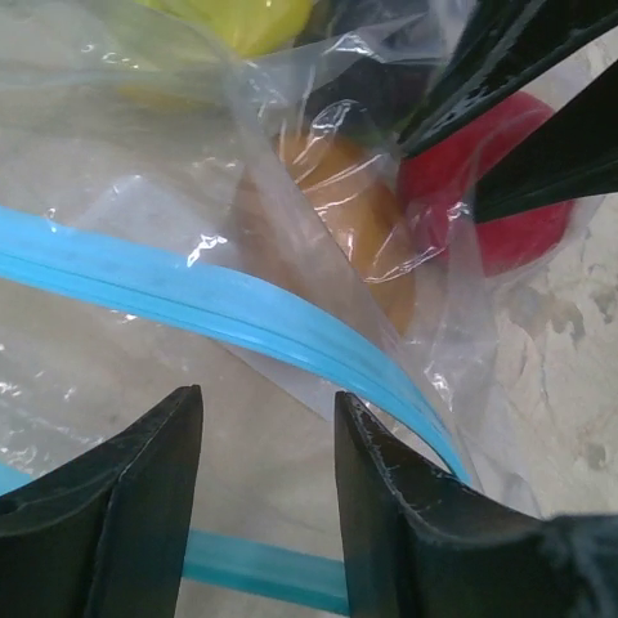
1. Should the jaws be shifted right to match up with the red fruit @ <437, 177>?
Yep
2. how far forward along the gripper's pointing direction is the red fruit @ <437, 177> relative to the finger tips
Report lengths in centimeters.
10.9 cm
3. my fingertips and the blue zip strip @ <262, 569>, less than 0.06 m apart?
Nope
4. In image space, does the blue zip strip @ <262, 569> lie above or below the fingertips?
Below
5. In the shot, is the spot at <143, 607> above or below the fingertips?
Below
